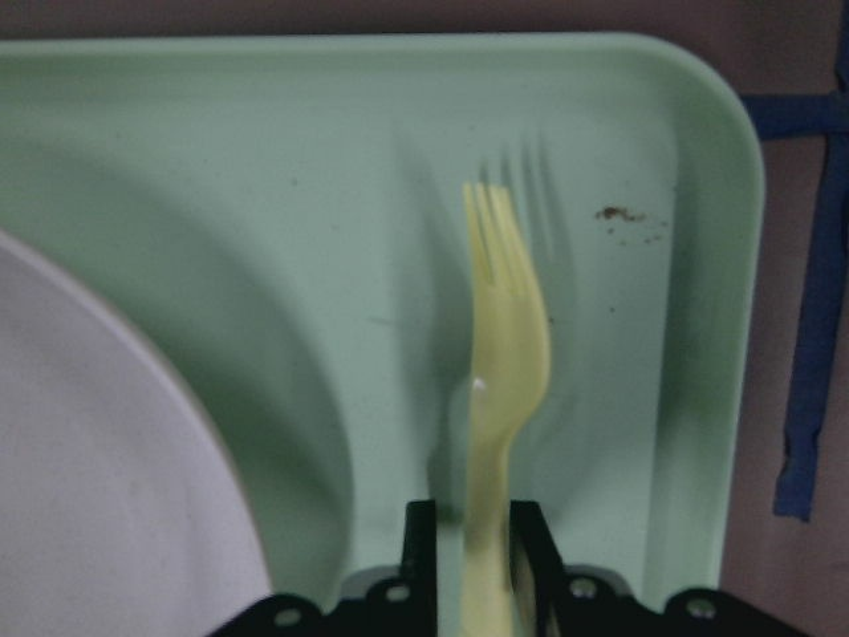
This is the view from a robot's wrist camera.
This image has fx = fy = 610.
[request] camera to the pale yellow fork distance pls
Answer in mm. Roughly is fine. Format: JSON
[reply] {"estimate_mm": 148}
[request] how far is the hand from the pale green rectangular tray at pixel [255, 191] at the finger tips
Answer in mm. Roughly is fine. Format: JSON
[reply] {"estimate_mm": 104}
[request] Which horizontal and vertical shift centers the end effector on the pale yellow fork? Answer in mm. Roughly is fine. Format: JSON Count right and up as positive.
[reply] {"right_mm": 8, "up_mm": 53}
